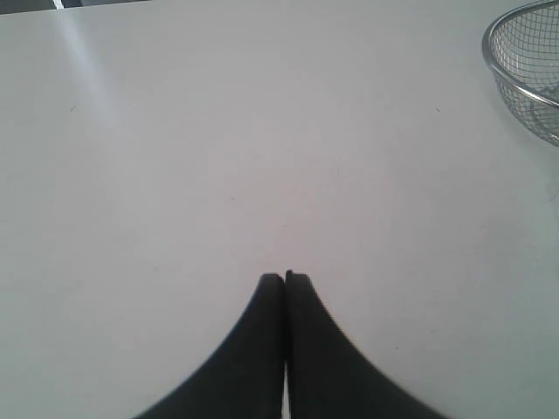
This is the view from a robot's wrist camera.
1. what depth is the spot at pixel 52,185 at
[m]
0.364 m, roughly.
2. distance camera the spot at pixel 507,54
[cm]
Somewhere near 38.3 cm.
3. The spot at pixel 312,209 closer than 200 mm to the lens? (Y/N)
N
